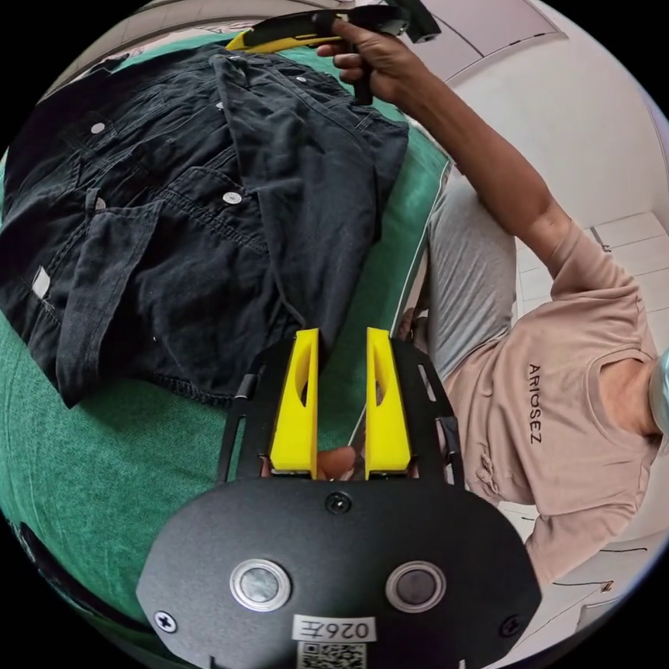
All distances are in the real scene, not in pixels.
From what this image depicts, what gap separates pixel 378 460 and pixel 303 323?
14.8cm

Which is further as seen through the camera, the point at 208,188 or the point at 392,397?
the point at 208,188

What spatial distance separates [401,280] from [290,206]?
0.189m

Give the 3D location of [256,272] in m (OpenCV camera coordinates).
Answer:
(-0.073, -0.057, 0.190)

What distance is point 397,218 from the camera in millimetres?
335

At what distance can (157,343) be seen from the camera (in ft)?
0.460

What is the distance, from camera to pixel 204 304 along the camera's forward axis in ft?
0.525

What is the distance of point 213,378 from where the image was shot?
0.159m

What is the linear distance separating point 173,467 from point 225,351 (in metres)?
0.116

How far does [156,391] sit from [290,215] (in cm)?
21.7

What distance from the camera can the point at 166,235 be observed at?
0.155m

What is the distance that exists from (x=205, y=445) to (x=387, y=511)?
0.177 meters

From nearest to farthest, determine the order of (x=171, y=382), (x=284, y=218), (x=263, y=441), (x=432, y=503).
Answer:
(x=432, y=503)
(x=263, y=441)
(x=171, y=382)
(x=284, y=218)

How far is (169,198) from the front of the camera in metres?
0.157

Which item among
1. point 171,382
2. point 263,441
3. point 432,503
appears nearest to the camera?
point 432,503

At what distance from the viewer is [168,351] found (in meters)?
0.143

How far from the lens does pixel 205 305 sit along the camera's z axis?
0.161 meters

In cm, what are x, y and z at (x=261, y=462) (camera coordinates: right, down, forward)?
(-2.4, 4.1, 6.2)

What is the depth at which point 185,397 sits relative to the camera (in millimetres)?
157

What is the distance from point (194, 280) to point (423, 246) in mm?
365

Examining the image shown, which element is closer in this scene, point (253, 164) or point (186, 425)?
point (186, 425)

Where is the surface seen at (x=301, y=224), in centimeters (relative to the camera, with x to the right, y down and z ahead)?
(-3.8, -12.2, 22.4)

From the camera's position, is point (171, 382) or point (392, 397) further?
point (171, 382)
